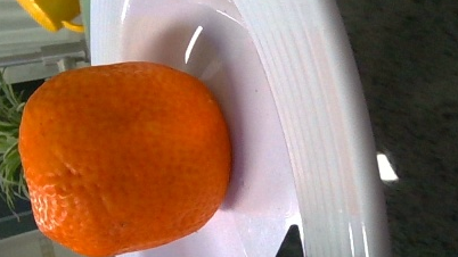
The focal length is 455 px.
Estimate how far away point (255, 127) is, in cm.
15.4
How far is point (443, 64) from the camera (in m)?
0.148
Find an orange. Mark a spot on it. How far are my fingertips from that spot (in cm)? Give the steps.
Where the fingertips would meet: at (307, 238), depth ≈ 10.0 cm
Orange: at (121, 156), depth ≈ 14.1 cm
Forward = object depth - fingertip depth = 14.1 - 10.0 = 4.1 cm
Right of the fingertips ≈ -5.5 cm
Down from the fingertips ≈ -1.6 cm
Total distance = sqrt(forward^2 + right^2 + down^2) = sqrt(4.1^2 + (-5.5)^2 + (-1.6)^2) = 7.0 cm
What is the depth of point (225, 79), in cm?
16.5
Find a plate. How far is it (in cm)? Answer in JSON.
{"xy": [249, 6], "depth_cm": 8.6}
